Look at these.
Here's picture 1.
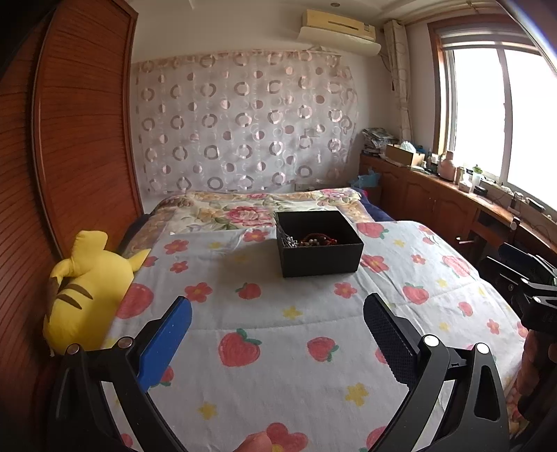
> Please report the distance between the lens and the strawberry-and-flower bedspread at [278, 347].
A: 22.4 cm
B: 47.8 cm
A
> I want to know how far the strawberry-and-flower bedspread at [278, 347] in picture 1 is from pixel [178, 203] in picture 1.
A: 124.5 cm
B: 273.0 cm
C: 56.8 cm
A
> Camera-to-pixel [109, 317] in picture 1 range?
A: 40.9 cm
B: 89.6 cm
A
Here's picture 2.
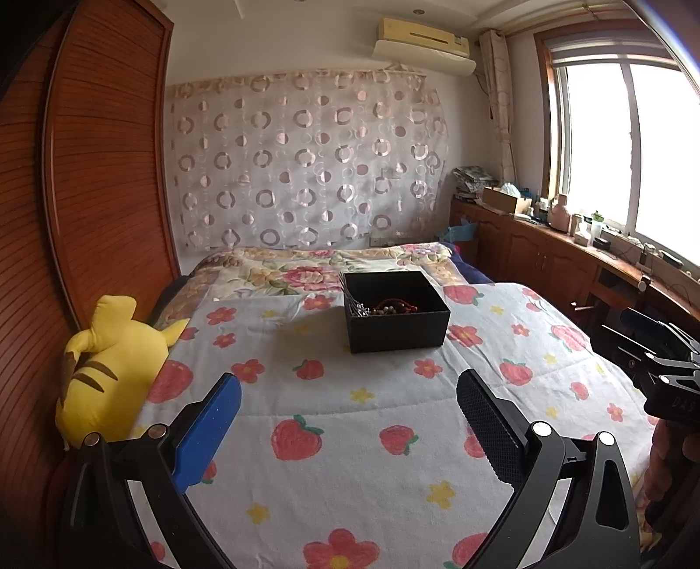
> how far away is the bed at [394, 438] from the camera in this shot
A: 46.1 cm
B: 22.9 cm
B
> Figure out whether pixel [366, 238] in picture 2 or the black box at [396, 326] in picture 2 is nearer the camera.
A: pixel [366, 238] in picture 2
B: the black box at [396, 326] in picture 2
B
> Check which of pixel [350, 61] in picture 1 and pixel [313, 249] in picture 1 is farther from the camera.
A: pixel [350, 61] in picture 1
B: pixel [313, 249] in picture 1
A
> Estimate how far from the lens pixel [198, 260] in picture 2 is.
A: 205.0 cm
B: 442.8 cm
A
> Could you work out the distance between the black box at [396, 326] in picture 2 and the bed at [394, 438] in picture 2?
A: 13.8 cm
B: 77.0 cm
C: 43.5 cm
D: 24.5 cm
A
